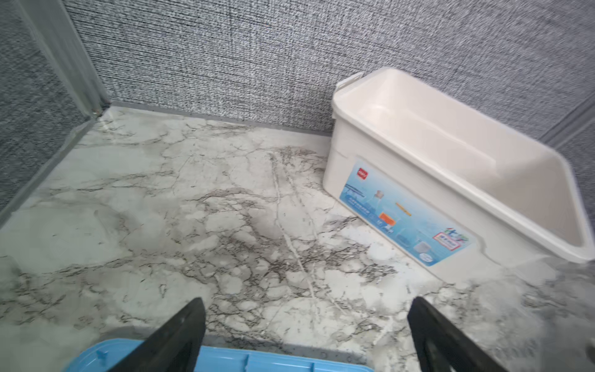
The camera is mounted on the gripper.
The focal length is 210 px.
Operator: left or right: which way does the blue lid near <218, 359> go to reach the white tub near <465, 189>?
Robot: right
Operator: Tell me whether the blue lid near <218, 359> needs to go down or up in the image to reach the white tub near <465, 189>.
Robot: up
